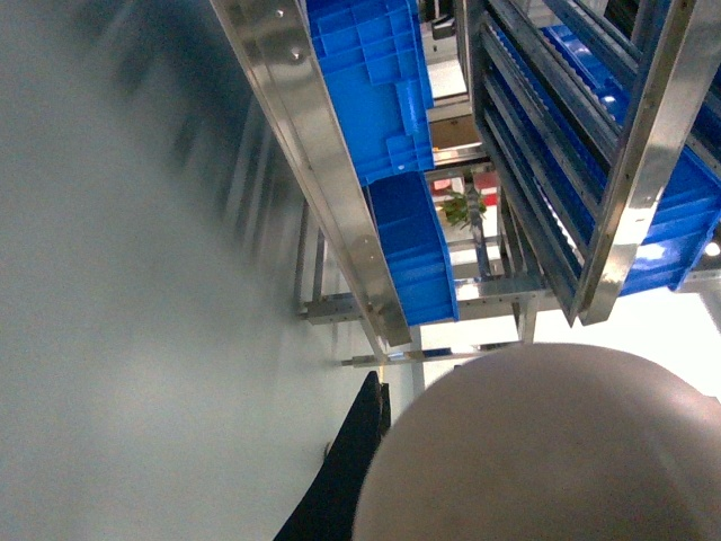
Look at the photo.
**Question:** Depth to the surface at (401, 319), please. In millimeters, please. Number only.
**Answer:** 1196

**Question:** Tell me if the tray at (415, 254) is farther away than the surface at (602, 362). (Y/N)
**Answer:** Y

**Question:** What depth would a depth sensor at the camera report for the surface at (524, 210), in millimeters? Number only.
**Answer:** 1465

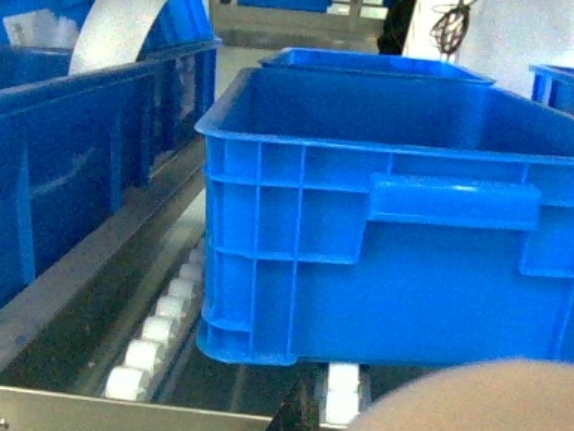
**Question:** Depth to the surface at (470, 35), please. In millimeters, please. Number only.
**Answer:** 1438

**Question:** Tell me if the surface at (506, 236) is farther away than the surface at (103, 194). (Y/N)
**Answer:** N

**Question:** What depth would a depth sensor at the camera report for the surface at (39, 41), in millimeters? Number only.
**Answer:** 824

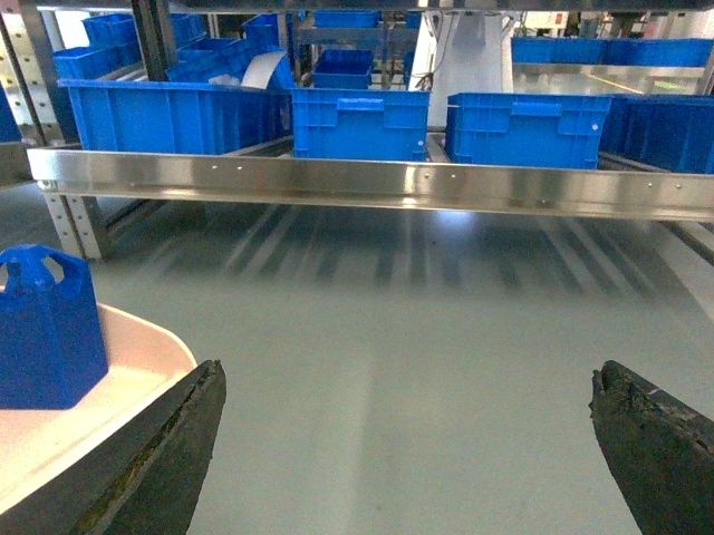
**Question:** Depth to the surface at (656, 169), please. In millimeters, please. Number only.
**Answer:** 1069

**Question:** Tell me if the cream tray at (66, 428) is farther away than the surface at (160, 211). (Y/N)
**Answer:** N

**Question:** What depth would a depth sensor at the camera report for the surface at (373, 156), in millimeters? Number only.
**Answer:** 1045

